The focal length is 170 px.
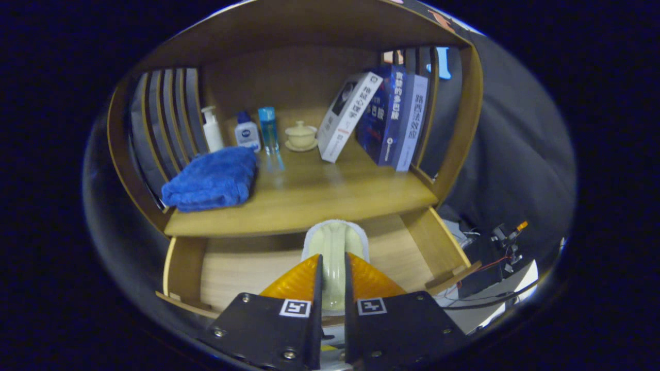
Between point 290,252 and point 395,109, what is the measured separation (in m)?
0.385

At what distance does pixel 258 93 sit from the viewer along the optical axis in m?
0.356

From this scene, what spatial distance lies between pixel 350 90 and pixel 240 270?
49.5 centimetres

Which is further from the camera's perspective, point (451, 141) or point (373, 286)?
point (451, 141)

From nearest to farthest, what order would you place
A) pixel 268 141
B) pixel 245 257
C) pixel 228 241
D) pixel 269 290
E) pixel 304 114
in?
pixel 269 290
pixel 245 257
pixel 228 241
pixel 268 141
pixel 304 114

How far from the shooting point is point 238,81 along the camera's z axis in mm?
308

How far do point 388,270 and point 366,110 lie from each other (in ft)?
1.392

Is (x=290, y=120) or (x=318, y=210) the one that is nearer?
(x=318, y=210)

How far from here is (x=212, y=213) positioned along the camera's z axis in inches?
9.44

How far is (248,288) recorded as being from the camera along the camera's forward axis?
23.6 centimetres

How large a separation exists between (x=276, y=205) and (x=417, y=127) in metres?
0.315

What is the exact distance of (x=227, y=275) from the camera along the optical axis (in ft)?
0.811

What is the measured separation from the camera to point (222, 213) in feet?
0.794

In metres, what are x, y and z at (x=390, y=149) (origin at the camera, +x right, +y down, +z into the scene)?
(0.122, -0.109, 0.346)

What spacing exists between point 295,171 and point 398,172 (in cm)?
22.7

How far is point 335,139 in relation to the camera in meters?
0.344

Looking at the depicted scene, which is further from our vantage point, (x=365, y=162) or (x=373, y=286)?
(x=365, y=162)

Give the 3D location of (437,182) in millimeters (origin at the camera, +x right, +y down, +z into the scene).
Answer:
(198, -22, 282)

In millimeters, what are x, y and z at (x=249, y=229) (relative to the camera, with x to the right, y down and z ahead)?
(-126, 62, 224)

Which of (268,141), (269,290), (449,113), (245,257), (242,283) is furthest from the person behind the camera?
(449,113)

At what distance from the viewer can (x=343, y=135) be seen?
338mm

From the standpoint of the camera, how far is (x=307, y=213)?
256mm

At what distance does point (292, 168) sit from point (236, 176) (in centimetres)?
14.1
